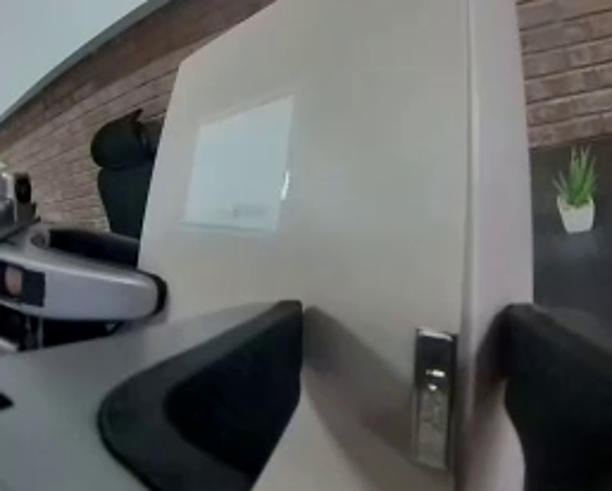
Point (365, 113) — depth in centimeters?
10.1

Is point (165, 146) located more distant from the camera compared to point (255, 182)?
Yes.

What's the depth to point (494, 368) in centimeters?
8.8

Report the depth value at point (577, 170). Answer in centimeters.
43.0

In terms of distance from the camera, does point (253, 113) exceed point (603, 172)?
No.

